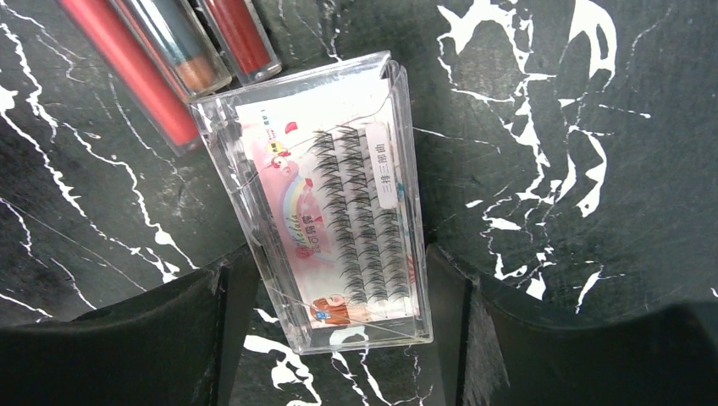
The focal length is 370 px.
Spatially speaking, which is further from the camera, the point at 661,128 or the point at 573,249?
the point at 573,249

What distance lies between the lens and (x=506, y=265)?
0.16 metres

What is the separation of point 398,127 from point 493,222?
5.8 cm

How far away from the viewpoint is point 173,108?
0.371 ft

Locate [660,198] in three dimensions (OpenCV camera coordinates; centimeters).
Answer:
(11.5, -0.3, 13.9)

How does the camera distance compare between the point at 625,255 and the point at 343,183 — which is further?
the point at 625,255

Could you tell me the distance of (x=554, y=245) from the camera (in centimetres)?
15.1

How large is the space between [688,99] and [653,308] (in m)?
0.10

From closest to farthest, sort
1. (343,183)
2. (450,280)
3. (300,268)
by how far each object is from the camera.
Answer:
(450,280)
(343,183)
(300,268)

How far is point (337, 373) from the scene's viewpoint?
0.19 metres

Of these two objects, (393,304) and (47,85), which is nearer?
(47,85)

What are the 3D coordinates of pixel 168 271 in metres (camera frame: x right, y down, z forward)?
(-0.082, 0.028, 0.157)

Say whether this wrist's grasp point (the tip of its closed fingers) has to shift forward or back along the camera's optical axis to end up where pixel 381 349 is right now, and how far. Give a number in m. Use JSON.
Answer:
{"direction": "forward", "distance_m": 0.034}

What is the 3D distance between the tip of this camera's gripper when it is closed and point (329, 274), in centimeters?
1.2

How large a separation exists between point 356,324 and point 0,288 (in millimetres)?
159

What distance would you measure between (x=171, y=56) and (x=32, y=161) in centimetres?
7.5

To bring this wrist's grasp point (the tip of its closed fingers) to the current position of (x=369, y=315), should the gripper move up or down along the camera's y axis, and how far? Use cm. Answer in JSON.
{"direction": "down", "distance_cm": 3.1}

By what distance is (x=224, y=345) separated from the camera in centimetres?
10.9

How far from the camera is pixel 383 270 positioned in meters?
0.15

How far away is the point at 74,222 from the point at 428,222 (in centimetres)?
14.0

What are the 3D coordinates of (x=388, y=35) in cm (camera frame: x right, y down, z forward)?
(0.9, -5.2, 11.1)

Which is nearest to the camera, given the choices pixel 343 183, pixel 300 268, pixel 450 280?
pixel 450 280

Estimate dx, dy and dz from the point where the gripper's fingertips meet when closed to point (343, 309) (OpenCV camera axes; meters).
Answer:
(0.001, 0.027, 0.012)

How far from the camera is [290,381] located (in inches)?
7.72

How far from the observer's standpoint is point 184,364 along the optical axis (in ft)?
0.28

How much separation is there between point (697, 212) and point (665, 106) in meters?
0.05

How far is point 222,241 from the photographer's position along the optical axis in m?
0.15
